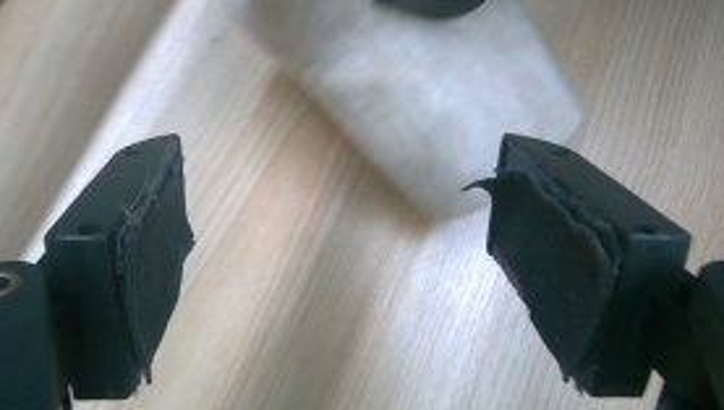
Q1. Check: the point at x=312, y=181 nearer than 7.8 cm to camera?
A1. Nope

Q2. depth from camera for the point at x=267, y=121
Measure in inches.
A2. 6.2 in

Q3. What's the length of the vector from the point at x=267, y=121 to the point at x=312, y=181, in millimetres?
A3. 21 mm

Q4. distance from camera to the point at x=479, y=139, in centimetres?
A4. 14.7 cm

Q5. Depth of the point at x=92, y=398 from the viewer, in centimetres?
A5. 7.9 cm

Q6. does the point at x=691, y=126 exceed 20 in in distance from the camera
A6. Nope

